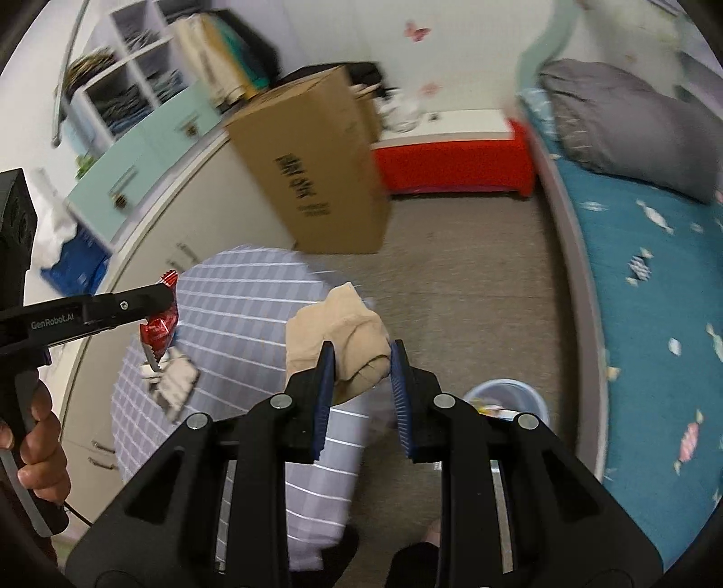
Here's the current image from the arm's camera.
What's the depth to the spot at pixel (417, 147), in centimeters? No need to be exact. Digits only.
119
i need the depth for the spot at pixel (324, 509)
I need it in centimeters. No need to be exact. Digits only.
21
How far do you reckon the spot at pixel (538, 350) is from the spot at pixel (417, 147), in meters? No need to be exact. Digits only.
1.02
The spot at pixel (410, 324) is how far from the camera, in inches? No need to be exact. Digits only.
43
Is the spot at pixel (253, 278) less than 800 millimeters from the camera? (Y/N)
Y
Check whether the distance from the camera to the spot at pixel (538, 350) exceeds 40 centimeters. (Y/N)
Y
